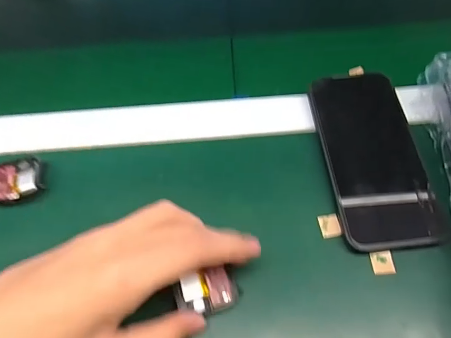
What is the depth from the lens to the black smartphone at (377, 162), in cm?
32.3
